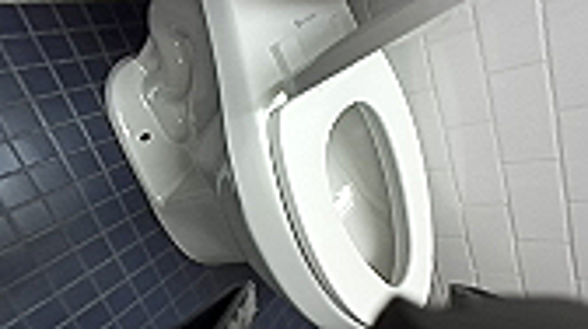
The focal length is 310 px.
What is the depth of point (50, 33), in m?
0.532
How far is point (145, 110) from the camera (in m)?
0.617
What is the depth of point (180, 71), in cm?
55.1
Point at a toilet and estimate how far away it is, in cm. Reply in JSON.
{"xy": [302, 204], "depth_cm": 33.0}
